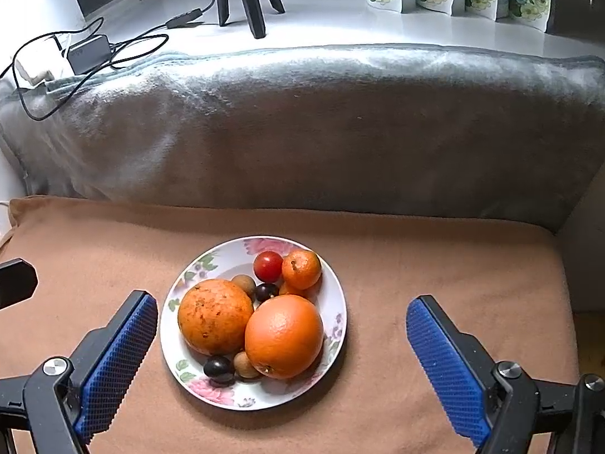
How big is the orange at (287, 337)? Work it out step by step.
Real size ≈ 6.0 cm
Edges: (245, 337), (323, 337)
Apparent size = 323 − 245 = 78 px
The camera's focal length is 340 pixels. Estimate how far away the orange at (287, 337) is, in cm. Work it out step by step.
Depth = focal length × real size ÷ apparent size = 340 × 6.0 ÷ 78 = 26.2 cm
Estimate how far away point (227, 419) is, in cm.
26.1
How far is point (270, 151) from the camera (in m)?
0.328
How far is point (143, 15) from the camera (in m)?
0.588
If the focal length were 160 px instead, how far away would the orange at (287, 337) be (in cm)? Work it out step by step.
Depth = focal length × real size ÷ apparent size = 160 × 6.0 ÷ 78 = 12.3 cm
